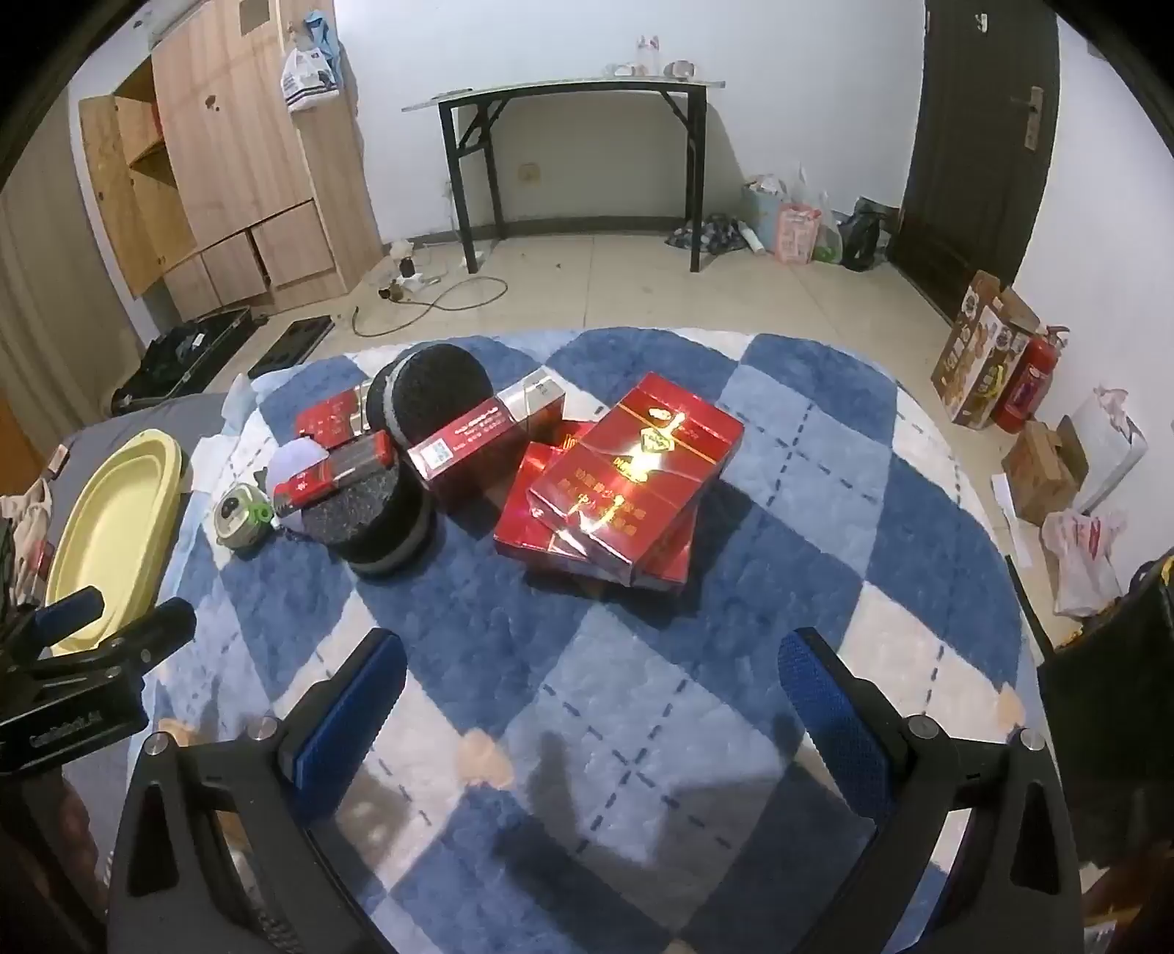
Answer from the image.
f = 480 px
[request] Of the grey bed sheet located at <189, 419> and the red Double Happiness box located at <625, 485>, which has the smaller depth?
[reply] The red Double Happiness box, by the look of it.
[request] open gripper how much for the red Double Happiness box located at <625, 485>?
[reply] Maybe 7 centimetres.
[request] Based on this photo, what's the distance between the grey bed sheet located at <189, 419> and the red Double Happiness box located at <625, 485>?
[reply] Around 65 centimetres.
